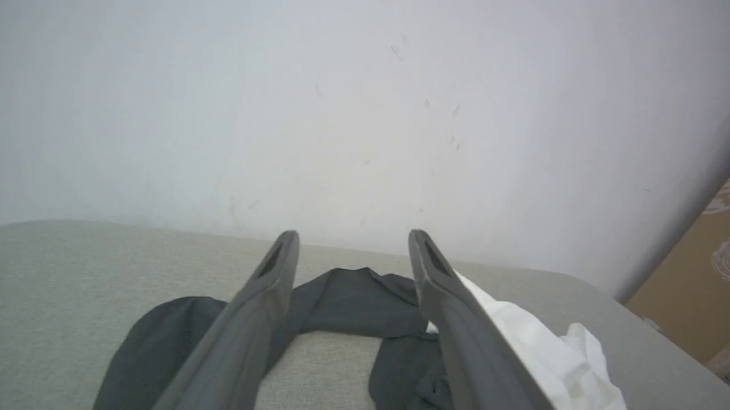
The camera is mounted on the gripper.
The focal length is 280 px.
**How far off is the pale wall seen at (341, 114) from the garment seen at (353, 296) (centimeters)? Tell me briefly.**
About 31.6 centimetres, straight-line.

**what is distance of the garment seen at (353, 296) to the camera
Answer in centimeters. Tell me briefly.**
The camera is 33.7 centimetres from the garment seen at (353, 296).

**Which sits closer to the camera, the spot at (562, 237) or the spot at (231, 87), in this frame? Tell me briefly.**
The spot at (231, 87) is nearer the lens.

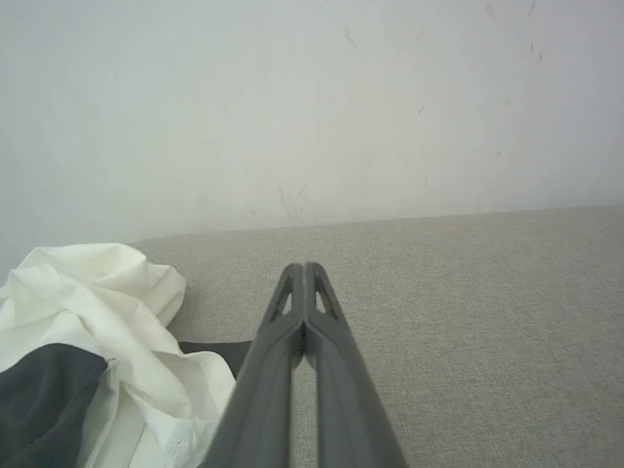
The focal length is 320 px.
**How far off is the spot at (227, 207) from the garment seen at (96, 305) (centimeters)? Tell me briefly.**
About 40.6 centimetres, straight-line.

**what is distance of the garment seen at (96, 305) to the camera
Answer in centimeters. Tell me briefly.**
The camera is 20.2 centimetres from the garment seen at (96, 305).

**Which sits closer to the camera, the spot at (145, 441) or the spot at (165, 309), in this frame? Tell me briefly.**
The spot at (145, 441) is nearer the lens.

